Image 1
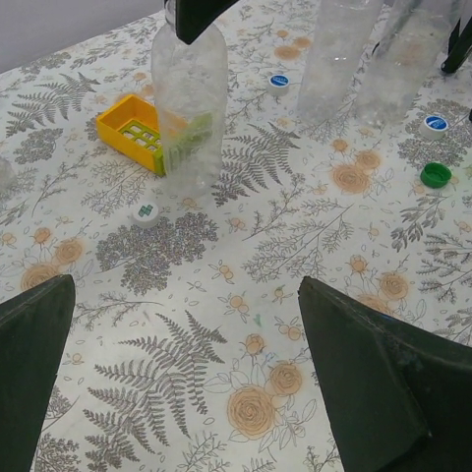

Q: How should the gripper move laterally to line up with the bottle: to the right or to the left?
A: right
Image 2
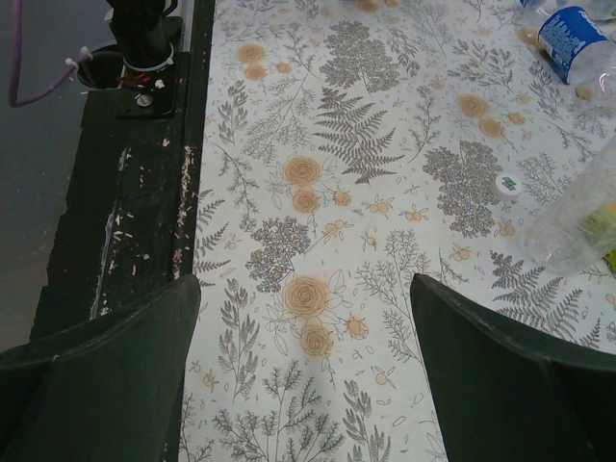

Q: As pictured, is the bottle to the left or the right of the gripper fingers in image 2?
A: right
